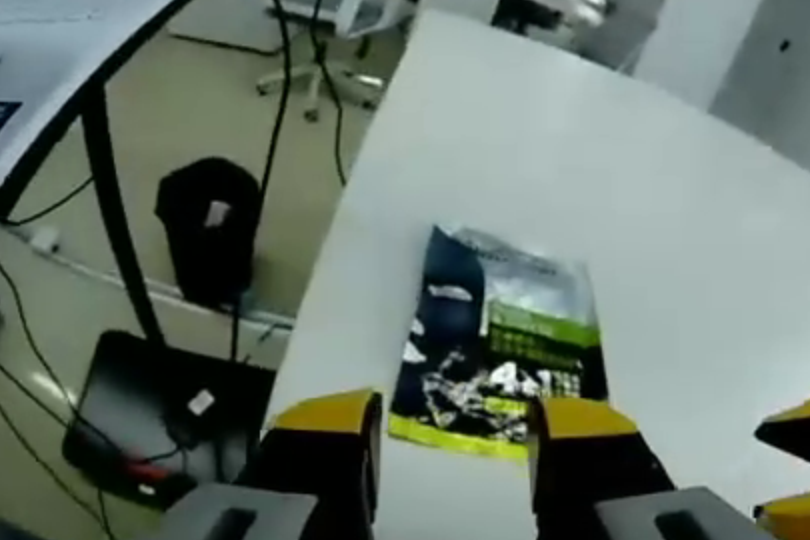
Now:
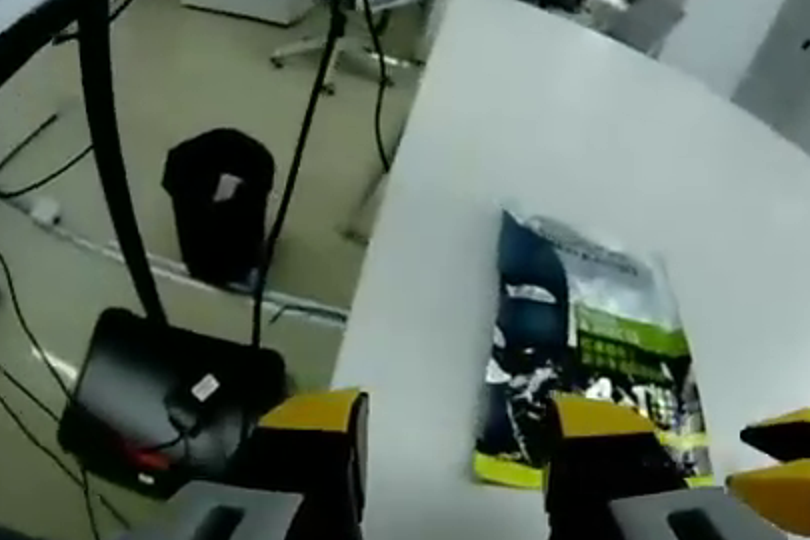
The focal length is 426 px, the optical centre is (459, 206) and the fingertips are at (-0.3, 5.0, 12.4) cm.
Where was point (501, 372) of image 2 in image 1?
[417, 354]
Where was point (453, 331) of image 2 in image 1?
[381, 323]
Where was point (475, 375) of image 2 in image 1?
[397, 358]
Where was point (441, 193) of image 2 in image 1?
[387, 213]
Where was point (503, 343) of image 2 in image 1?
[421, 331]
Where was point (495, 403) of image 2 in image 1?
[409, 377]
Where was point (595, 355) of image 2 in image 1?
[503, 343]
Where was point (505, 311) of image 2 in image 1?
[425, 306]
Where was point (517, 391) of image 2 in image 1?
[429, 369]
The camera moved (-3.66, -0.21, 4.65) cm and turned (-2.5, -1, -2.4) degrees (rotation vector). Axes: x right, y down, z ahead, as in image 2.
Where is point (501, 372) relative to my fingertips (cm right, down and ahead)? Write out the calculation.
Match in image 1: (417, 354)
Lens distortion: small
With the camera's turn undone = (417, 354) rotated by (2.5, 1, 2.4) degrees = (419, 332)
Disparity in x = 419 - 501 = -82 px
Pixels from centre = 419 - 459 = -40 px
Depth = (focal length * move right - pixels from centre * move ahead) / disparity = (426 * (-3.66) - (-40) * 4.65) / (-82) = (-1559.16 - (-186)) / (-82) = -1373.16 / (-82) = 16.7 cm
Right of the camera ~ 1.7 cm
Down from the camera ~ 6.9 cm
From the fingertips = (right, down, depth) - fingertips = (1.7, 6.9, 16.7) - (-0.3, 5.0, 12.4) = (2.0, 1.9, 4.3) cm
Would the fingertips close on that exact spot? no
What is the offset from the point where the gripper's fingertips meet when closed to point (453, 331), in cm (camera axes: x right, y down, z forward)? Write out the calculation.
Match in image 1: (381, 323)
Lens distortion: small
With the camera's turn undone = (381, 323) rotated by (2.5, 1, 2.4) degrees = (385, 300)
Disparity in x = 385 - 453 = -68 px
Pixels from centre = 385 - 459 = -74 px
Depth = (focal length * move right - pixels from centre * move ahead) / disparity = (426 * (-3.66) - (-74) * 4.65) / (-68) = (-1559.16 - (-344.1)) / (-68) = -1215.06 / (-68) = 17.9 cm
Right of the camera ~ -0.3 cm
Down from the camera ~ 5.4 cm
From the fingertips = (right, down, depth) - fingertips = (-0.3, 5.4, 17.9) - (-0.3, 5.0, 12.4) = (0.0, 0.4, 5.5) cm
Would the fingertips close on that exact spot? no
